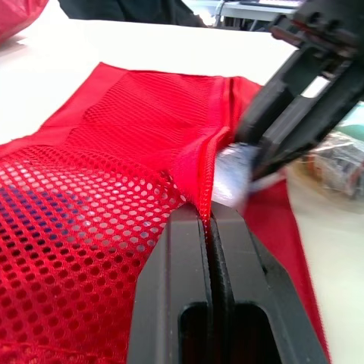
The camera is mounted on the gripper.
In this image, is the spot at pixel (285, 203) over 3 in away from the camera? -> yes
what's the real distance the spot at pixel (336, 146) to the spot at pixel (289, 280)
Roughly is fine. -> Roughly 5 in.
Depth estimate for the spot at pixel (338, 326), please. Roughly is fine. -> 4 in or so.
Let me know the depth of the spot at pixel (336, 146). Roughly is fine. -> Close to 7 in.
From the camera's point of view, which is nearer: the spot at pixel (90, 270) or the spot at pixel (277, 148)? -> The spot at pixel (90, 270) is the nearer one.
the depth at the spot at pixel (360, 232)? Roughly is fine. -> I'd estimate 6 in.
